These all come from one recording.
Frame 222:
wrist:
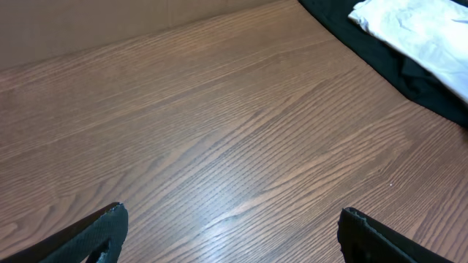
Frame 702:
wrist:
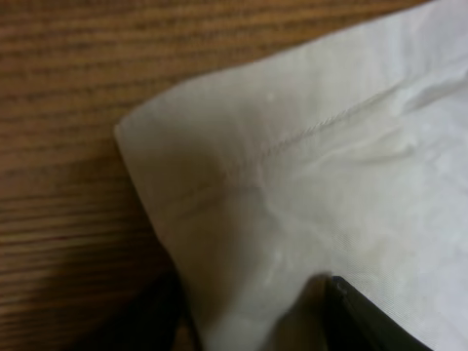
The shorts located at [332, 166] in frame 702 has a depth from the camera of 10 centimetres.
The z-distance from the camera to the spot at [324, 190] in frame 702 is 9 centimetres.
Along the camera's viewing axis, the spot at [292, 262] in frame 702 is 9 centimetres out.
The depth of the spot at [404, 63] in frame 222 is 51 centimetres.
